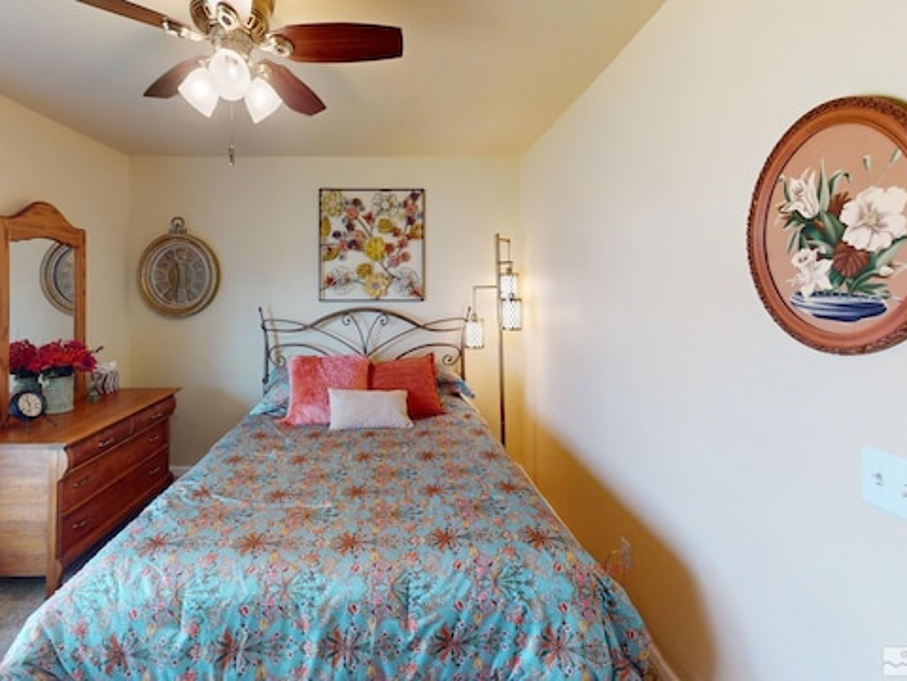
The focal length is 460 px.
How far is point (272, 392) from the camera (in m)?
3.05
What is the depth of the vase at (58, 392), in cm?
273.4
